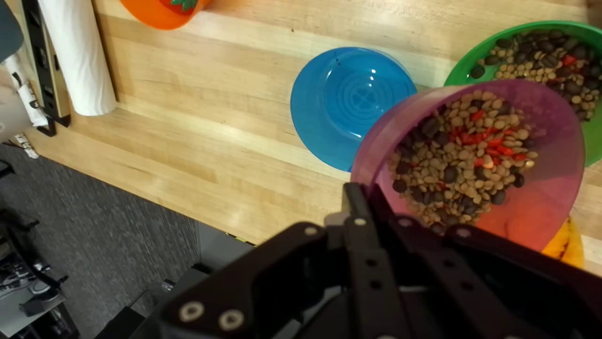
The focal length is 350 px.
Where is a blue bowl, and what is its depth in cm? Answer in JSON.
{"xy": [352, 83], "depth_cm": 33.6}
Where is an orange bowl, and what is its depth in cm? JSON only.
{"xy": [162, 14], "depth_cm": 34.2}
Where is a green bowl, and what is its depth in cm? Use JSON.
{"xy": [582, 31], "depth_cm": 22.6}
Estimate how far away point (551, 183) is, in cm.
18.5
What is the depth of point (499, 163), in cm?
19.4
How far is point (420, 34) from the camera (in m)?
0.292
